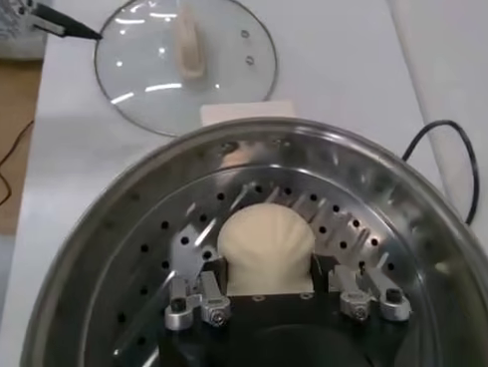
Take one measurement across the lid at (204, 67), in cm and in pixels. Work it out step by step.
True span: about 27.7 cm
Endpoints: (96, 67), (276, 67)
Span in the image = 276 - 96 = 180 px
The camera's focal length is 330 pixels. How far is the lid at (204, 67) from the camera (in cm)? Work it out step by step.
Depth = focal length * true span / span in the image = 330 * 27.7 / 180 = 50.8 cm
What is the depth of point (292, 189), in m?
0.305
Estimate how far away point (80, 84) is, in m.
0.486
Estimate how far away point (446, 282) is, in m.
0.249
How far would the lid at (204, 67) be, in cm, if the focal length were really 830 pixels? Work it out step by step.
Depth = focal length * true span / span in the image = 830 * 27.7 / 180 = 127.7 cm
